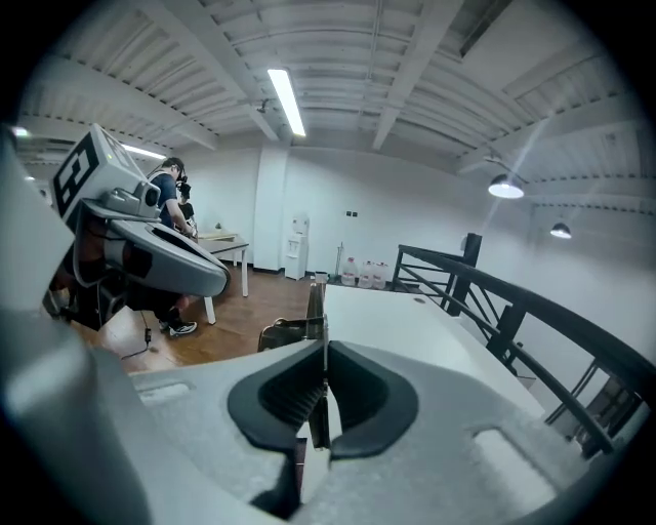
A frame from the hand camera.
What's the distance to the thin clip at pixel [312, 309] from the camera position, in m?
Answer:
Around 0.146 m.
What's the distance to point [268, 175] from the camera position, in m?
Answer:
Around 2.568 m.
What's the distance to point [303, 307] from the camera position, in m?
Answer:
Around 1.969 m.
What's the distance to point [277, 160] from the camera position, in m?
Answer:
Around 2.510 m.
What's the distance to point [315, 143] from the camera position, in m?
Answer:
Around 2.531 m.
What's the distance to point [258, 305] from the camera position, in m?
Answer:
Around 1.813 m.
